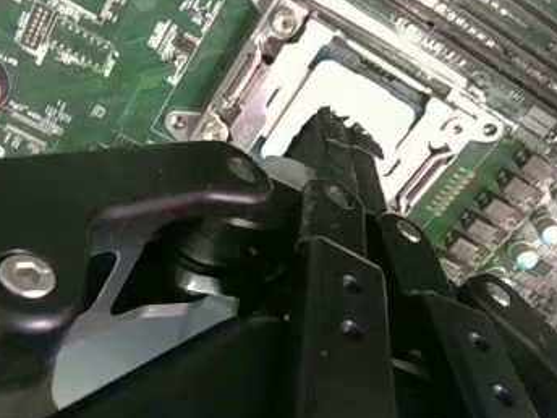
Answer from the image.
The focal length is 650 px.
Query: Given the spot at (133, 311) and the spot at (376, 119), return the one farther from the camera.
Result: The spot at (376, 119)
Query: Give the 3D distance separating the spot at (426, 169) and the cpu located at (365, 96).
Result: Approximately 38 mm
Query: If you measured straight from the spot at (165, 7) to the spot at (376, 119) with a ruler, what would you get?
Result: Approximately 78 mm
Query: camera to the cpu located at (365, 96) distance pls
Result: Approximately 210 mm
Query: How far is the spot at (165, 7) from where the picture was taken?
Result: Approximately 204 mm
